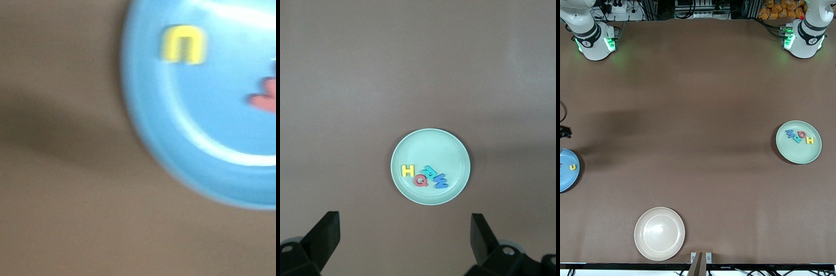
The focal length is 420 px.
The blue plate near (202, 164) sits 281 millimeters from the camera.
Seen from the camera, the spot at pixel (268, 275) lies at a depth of 328 millimeters.
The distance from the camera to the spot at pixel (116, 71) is 272 millimeters.
